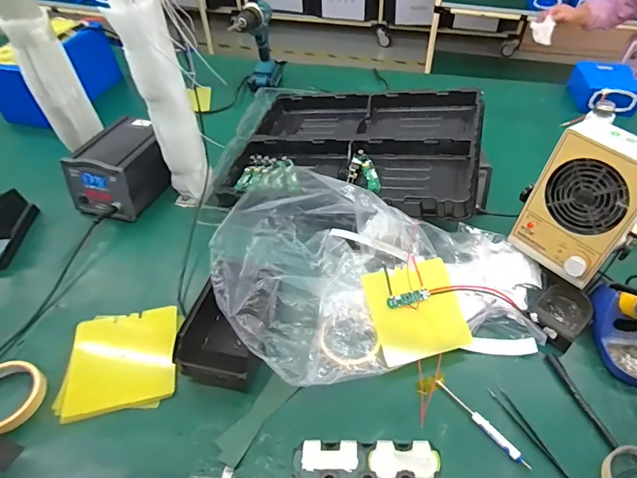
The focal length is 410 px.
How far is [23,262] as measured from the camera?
756 mm

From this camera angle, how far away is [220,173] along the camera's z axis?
0.831 m

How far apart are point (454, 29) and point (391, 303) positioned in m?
2.442

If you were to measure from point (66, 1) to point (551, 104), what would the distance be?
185.2 cm

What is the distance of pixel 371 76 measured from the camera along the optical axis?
111.3 cm

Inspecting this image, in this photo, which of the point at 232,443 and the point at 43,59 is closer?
the point at 232,443

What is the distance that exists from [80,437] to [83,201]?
0.417 m

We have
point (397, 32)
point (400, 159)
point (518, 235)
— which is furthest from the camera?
point (397, 32)

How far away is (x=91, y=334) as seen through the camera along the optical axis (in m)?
0.628

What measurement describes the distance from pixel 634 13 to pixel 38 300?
65.34 inches

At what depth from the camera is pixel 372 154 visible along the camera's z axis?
777 millimetres

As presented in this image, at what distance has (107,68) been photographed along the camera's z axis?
1155 mm

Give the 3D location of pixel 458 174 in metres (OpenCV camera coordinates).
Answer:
(0.248, -0.114, 0.703)

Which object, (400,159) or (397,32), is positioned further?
(397,32)

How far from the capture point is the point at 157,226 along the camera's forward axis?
31.58 inches

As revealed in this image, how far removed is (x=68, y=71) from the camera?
0.744 m

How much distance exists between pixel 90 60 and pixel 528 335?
1183 millimetres

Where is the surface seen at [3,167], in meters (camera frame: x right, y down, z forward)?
(-0.779, -0.179, 1.122)

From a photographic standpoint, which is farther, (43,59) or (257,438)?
(43,59)

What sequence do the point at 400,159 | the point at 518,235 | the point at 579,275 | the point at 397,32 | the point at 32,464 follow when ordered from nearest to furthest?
1. the point at 32,464
2. the point at 579,275
3. the point at 518,235
4. the point at 400,159
5. the point at 397,32

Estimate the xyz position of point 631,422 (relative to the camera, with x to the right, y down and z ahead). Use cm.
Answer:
(41.0, 24.1, 50.1)

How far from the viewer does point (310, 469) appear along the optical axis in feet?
1.229

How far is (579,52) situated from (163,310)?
265.0cm
